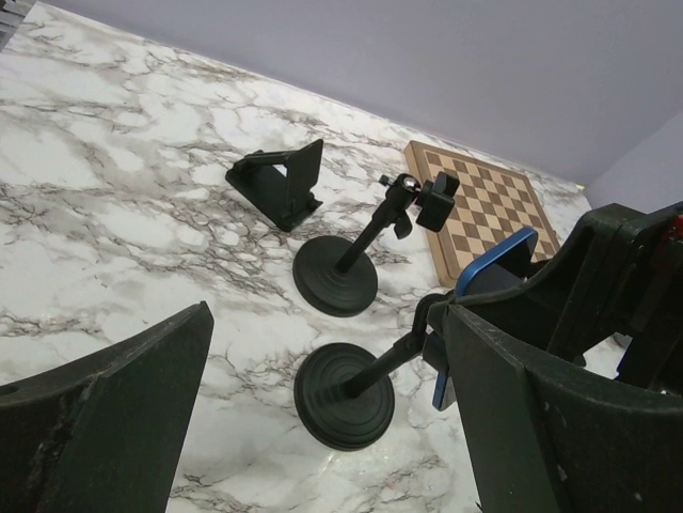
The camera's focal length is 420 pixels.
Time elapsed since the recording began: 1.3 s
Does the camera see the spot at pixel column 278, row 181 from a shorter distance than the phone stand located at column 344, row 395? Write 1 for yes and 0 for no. 0
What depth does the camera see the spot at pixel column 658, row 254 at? around 5.5 inches
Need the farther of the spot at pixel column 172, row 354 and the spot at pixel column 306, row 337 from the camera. the spot at pixel column 306, row 337
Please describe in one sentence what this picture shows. The picture shows a marble-patterned surface holding several black stands and a chequered board, with dark gripper parts in the foreground.
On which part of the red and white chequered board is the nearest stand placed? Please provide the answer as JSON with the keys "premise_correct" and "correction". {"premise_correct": false, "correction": "The chequered board is brown and beige rather than red and white, and the nearest stand rests on the marble-patterned surface rather than on the board."}
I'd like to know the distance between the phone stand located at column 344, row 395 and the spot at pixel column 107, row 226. around 12.1 inches
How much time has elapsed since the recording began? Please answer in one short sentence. The elapsed time is 1.3 s.
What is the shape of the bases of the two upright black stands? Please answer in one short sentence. The bases are circular.
